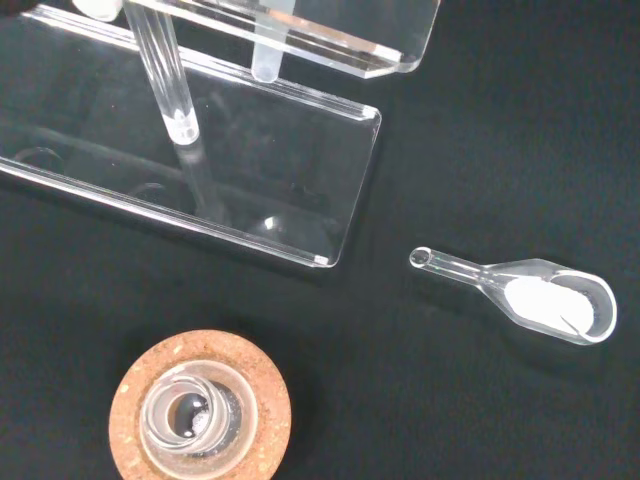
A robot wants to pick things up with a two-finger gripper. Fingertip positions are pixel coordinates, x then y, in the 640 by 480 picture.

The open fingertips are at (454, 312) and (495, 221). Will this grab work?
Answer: No

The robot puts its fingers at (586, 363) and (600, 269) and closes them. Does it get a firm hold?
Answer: Yes

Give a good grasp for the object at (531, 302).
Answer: [[520, 341], [553, 245]]

